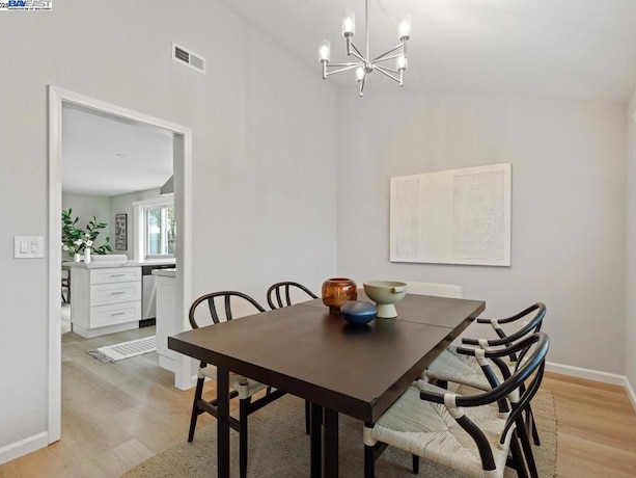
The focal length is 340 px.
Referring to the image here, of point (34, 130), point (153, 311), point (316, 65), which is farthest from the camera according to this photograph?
point (153, 311)

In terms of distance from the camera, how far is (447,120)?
351 cm

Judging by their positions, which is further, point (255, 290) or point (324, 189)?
point (324, 189)

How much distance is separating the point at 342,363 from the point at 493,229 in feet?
8.77

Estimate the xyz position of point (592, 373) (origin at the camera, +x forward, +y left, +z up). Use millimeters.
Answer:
(2813, -2311, -1130)

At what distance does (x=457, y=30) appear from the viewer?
2427 millimetres

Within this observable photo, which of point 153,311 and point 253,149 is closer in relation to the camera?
point 253,149

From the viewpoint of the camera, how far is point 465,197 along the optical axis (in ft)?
11.1

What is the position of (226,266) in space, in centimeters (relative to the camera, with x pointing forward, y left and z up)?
(295, 80, -24)

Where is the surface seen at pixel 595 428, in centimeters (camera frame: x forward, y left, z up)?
(210, -174, -119)

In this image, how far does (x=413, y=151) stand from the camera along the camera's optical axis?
3766mm

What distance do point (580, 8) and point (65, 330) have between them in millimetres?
5774

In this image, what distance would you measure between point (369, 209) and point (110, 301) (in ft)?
11.1

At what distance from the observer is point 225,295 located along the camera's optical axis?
2104mm

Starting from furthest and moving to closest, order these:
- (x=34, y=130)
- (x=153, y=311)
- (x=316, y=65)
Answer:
(x=153, y=311) → (x=316, y=65) → (x=34, y=130)

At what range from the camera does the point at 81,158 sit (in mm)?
5263

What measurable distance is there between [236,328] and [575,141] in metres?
3.12

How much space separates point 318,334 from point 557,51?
2.44 m

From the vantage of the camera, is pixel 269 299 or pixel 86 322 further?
pixel 86 322

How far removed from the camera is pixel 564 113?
9.47 feet

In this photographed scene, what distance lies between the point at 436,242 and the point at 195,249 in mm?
2400

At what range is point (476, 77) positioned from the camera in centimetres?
302

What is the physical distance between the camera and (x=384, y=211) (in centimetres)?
401
